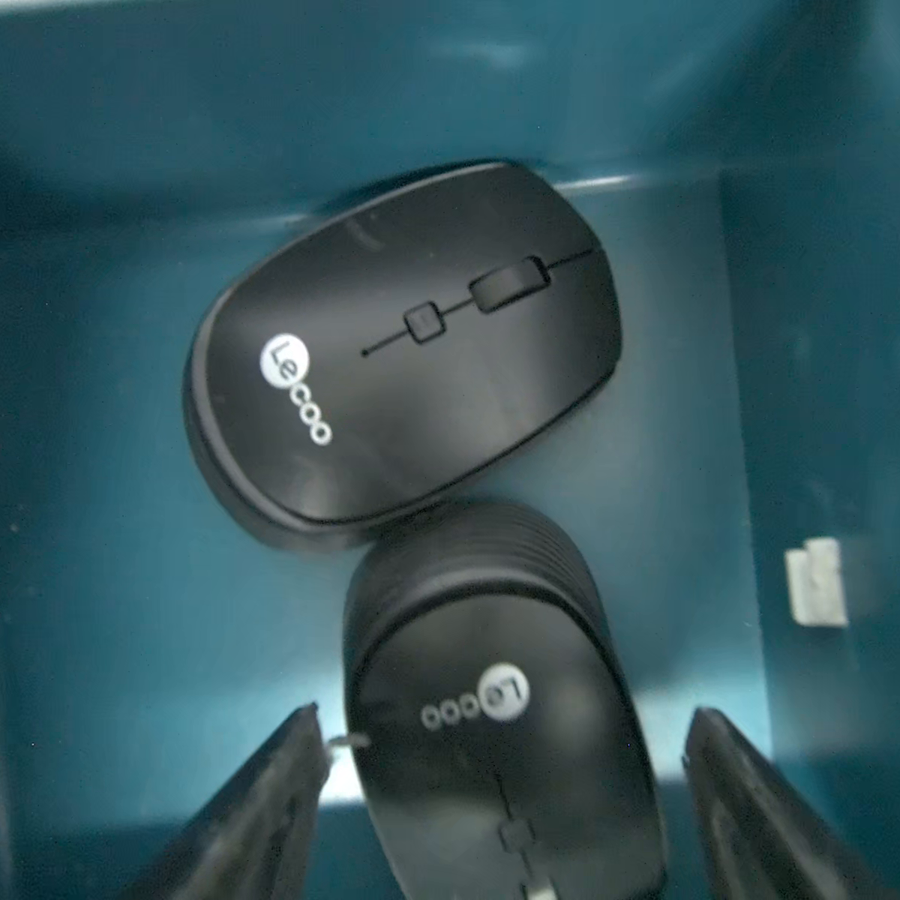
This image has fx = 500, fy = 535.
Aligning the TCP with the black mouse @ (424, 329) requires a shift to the left.
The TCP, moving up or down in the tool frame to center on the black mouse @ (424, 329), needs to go 62 millimeters up.
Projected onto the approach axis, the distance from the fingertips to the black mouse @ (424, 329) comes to 40 millimeters.
